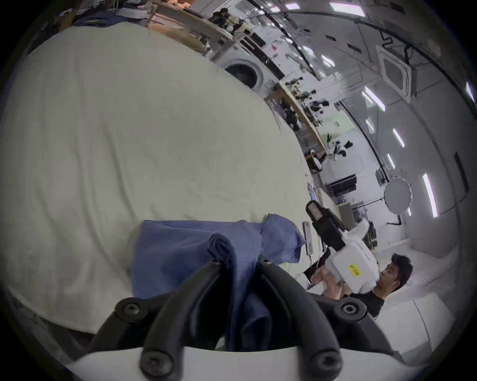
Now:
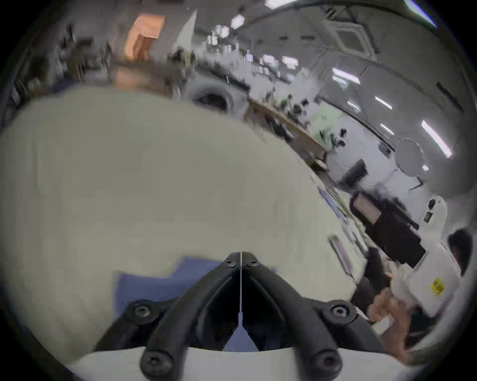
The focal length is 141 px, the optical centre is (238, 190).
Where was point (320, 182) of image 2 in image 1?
[311, 179]
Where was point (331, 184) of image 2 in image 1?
[319, 184]
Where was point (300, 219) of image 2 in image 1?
[288, 202]
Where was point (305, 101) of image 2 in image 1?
[326, 102]
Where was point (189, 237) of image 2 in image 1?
[223, 188]
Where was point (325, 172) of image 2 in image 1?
[317, 171]
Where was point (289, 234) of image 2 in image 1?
[279, 209]
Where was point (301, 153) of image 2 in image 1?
[304, 146]
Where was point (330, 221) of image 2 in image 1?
hidden
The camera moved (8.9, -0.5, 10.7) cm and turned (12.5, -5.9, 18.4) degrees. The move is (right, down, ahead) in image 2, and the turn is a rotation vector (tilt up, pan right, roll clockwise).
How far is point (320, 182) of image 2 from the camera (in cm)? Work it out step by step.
In image 1: (311, 179)
Lens distortion: too large to triangulate
Depth ≈ 88.7 cm
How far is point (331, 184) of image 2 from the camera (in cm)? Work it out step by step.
In image 1: (319, 184)
Lens distortion: too large to triangulate
Depth ≈ 404.2 cm
